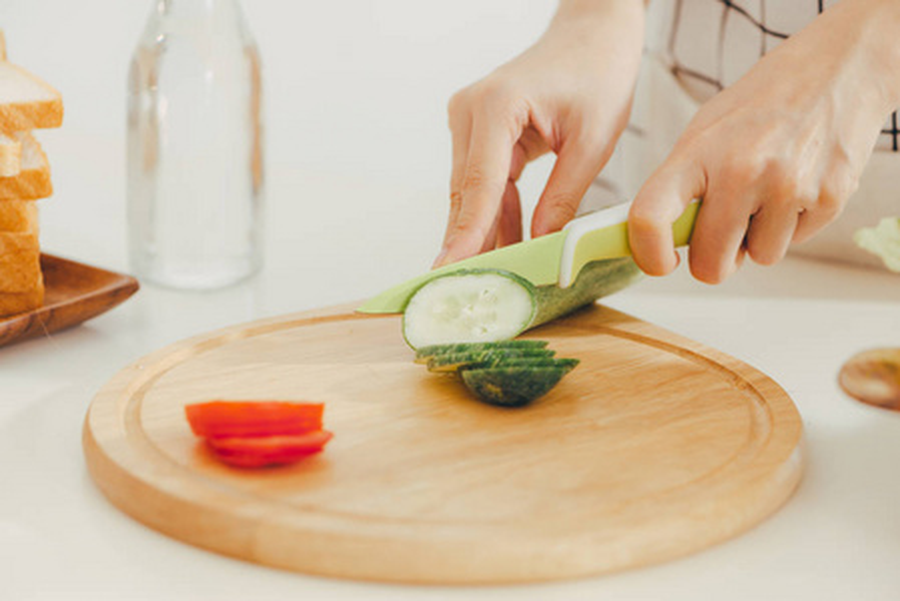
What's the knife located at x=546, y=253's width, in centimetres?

2.4

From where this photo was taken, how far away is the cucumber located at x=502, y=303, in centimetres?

83.4

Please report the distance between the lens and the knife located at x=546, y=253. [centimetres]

82.9

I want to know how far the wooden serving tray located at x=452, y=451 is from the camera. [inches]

28.8

